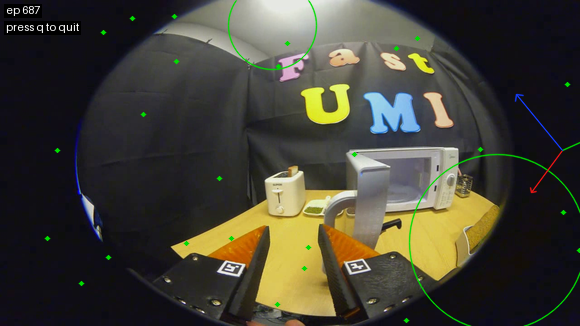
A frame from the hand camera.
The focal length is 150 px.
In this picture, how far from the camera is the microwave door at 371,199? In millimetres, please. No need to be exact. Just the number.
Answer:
120
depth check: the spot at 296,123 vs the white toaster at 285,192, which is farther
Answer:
spot at 296,123
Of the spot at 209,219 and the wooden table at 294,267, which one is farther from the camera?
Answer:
spot at 209,219
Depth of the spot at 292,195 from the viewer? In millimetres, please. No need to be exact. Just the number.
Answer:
520
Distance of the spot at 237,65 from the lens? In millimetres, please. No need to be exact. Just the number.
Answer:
879
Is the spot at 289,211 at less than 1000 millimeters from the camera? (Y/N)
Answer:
Y
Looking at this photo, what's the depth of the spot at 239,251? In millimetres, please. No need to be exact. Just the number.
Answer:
88
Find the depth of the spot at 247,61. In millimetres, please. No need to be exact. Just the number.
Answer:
986
